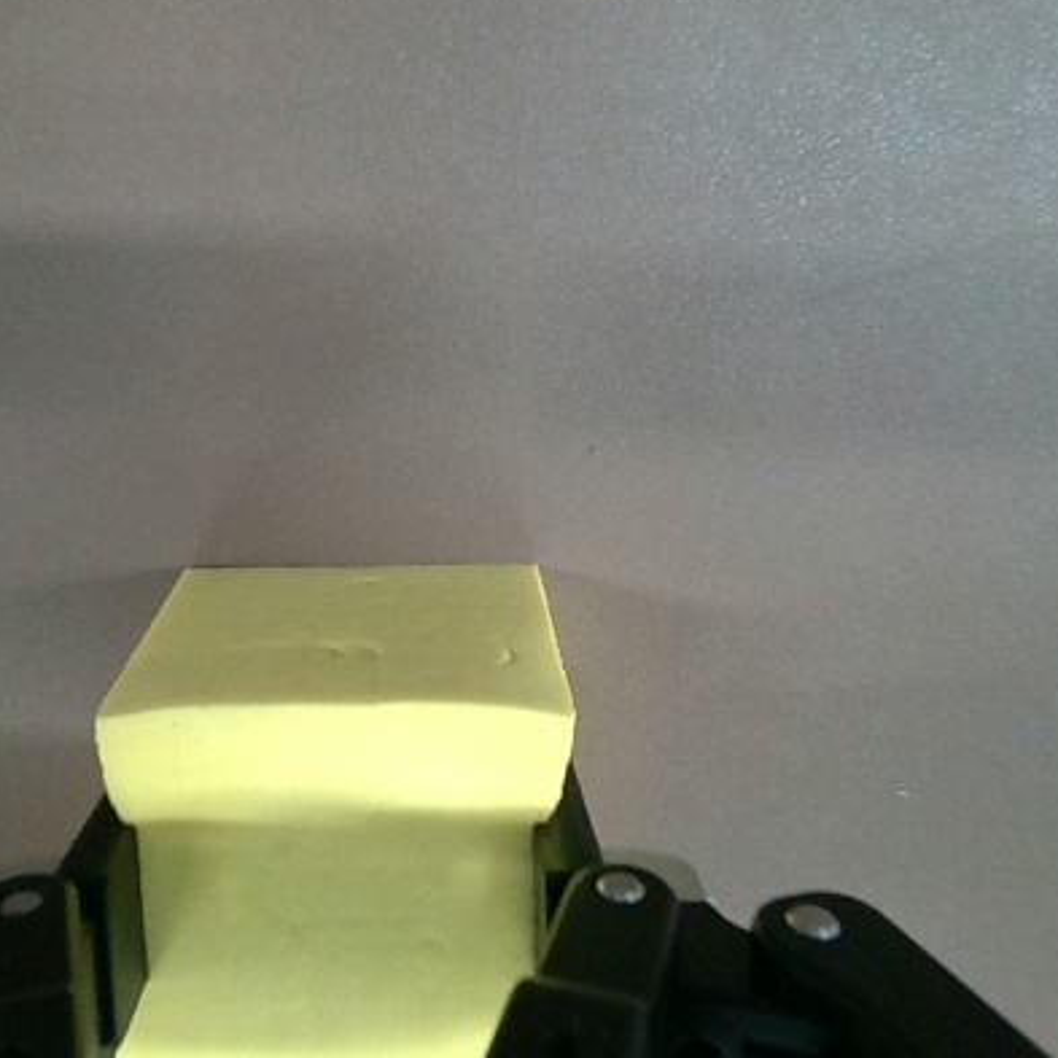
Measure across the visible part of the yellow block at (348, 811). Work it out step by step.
Actual size ≈ 5.4 cm
Edges: (119, 811), (550, 811)
Apparent size = 550 - 119 = 431 px
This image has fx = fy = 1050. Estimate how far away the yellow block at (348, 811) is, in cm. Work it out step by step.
Depth = focal length × actual size / apparent size = 1050 × 5.4 / 431 = 13.2 cm
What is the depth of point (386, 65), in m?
0.170
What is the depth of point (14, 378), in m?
0.181
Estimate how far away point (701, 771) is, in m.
0.191
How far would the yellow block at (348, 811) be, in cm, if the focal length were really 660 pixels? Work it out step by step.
Depth = focal length × actual size / apparent size = 660 × 5.4 / 431 = 8.3 cm
